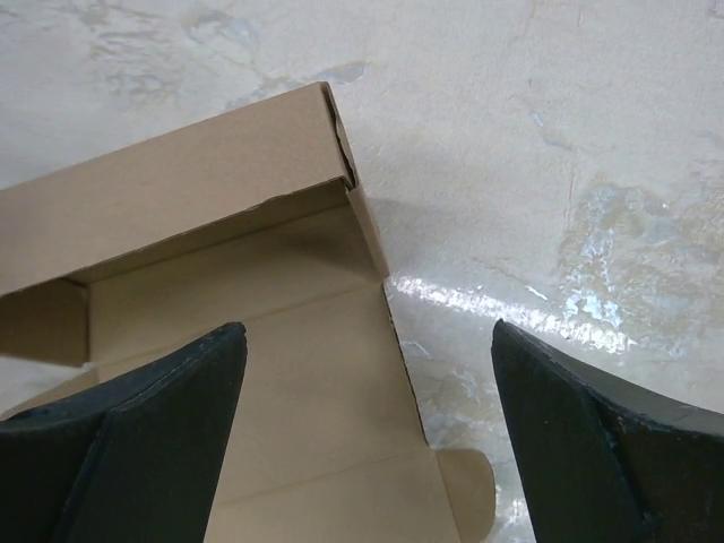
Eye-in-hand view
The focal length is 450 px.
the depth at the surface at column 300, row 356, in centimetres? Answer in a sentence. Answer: The surface at column 300, row 356 lies at roughly 24.3cm from the camera.
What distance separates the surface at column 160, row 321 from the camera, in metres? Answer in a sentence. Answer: The camera is separated from the surface at column 160, row 321 by 0.254m.
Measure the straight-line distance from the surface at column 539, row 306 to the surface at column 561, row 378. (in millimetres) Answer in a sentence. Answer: distance from the surface at column 539, row 306 to the surface at column 561, row 378 is roughly 147mm
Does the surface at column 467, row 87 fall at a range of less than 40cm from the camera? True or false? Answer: True.
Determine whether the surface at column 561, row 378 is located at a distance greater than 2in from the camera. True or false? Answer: True.
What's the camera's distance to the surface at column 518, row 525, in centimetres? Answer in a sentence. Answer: The surface at column 518, row 525 sits 21.8cm from the camera.
